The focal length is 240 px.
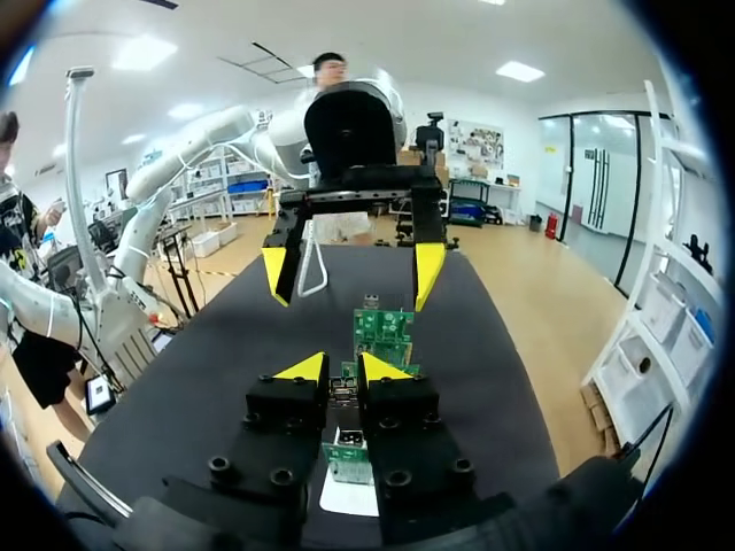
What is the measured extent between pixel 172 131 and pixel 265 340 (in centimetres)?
641.5

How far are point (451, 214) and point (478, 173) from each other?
41.17 inches

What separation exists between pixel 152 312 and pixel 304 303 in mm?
462

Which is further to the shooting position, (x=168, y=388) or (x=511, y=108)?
(x=511, y=108)

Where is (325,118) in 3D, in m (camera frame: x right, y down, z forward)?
(-0.019, -0.110, 0.154)

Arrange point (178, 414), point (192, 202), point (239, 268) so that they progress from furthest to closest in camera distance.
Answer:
point (192, 202) → point (239, 268) → point (178, 414)

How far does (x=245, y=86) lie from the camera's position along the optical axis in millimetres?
3192

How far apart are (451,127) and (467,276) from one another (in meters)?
4.147

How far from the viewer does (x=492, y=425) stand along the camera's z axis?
0.236 meters

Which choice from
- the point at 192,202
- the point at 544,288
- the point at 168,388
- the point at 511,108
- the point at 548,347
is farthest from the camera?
the point at 511,108

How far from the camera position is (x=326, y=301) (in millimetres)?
533

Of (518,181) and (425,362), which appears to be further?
(518,181)

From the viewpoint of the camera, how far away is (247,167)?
423.4cm

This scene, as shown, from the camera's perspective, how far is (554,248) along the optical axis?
9.007ft

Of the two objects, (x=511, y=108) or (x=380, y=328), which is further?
(x=511, y=108)

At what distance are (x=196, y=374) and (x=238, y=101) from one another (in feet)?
17.565

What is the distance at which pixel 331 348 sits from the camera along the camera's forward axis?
1.312 ft

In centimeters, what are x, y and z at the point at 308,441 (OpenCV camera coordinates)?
(-1.3, 5.3, 6.0)

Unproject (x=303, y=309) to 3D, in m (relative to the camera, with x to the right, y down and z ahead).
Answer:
(-0.102, 0.088, 0.503)

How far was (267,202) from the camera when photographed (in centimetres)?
440.7

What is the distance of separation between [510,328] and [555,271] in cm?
149.3

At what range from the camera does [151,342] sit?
0.565m

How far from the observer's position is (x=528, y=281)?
6.468 ft
